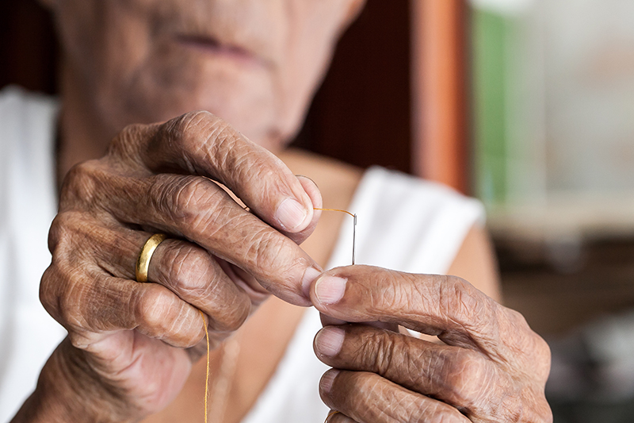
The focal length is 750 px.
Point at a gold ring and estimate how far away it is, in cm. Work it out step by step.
Position in the image: (147, 255)
Edge pixels: (136, 280), (158, 233)
Size in the image = √((158 − 136)² + (280 − 233)²) = 52 px
True size ≈ 1.7 cm
Distance from the camera = focal length × true size / size in the image = 750 × 1.7 / 52 = 24.5 cm
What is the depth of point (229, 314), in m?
0.253
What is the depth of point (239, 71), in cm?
36.8
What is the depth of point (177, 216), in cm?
24.0
